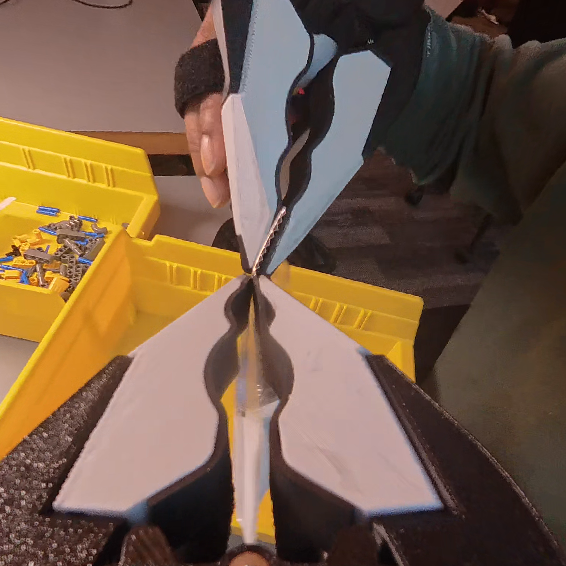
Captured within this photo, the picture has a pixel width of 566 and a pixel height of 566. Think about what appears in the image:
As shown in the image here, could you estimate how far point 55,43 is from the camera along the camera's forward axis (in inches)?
26.51

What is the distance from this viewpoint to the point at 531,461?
0.28 meters

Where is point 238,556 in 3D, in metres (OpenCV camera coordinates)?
(-0.006, 0.038, 0.051)

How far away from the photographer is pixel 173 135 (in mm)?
555

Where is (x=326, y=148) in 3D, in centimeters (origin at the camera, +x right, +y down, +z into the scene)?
(1.6, -5.2, 16.9)

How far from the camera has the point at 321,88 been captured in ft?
0.58

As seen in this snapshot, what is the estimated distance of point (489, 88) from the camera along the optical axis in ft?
1.24

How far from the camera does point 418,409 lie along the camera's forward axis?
0.271 ft

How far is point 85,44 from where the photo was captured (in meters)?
0.69

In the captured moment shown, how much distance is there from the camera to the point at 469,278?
169.3 centimetres

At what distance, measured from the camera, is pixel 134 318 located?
40.2 cm

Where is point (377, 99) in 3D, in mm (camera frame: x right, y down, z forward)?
(38, -74, 179)
